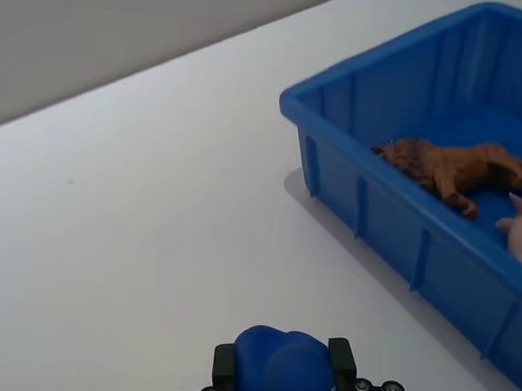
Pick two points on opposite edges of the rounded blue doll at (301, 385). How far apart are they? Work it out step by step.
Actual span ≈ 3.5 cm
Edges: (237, 387), (337, 384)
Apparent span = √((337 - 237)² + (387 - 384)²) = 100 px
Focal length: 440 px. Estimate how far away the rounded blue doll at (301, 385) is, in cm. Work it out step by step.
Depth = focal length · actual span / apparent span = 440 · 3.5 / 100 = 15.4 cm
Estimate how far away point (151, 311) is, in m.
0.230
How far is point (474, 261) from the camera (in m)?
0.161
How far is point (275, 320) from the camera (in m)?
0.218
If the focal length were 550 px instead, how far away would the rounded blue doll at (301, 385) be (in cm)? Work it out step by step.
Depth = focal length · actual span / apparent span = 550 · 3.5 / 100 = 19.2 cm
